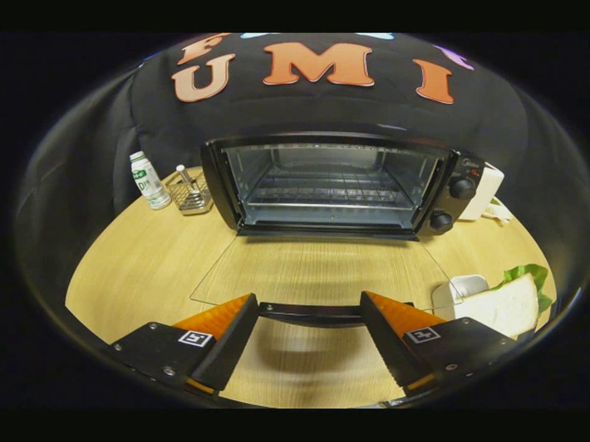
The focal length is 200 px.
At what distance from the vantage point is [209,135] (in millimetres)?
727

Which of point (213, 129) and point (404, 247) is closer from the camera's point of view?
point (404, 247)

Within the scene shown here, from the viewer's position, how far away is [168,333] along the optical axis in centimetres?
6.9

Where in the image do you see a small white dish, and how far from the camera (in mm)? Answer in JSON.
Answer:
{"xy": [459, 290], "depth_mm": 186}

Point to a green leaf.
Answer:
(530, 273)

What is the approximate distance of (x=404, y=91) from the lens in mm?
466

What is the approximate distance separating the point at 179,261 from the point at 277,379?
271 millimetres

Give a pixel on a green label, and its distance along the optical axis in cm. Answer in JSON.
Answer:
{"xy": [149, 182], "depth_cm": 43.1}

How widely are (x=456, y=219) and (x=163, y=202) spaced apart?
2.222ft

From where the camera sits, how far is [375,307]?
0.114 meters

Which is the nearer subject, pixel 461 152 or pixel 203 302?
pixel 461 152

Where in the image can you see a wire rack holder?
(190,193)

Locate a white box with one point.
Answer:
(487, 191)

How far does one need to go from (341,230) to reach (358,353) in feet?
0.685

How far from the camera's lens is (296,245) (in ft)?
1.108

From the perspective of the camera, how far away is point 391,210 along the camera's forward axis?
1.048 ft

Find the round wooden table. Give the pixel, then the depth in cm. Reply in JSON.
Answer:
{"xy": [154, 263], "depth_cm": 30.8}

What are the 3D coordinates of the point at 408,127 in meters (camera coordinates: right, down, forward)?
(0.394, -0.387, 0.561)

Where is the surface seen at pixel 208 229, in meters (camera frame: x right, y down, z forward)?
(-0.180, 0.018, 0.388)

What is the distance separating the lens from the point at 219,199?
0.290 meters

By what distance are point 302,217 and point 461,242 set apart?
33.9cm

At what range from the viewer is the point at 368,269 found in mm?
282

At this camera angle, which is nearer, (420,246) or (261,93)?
(420,246)
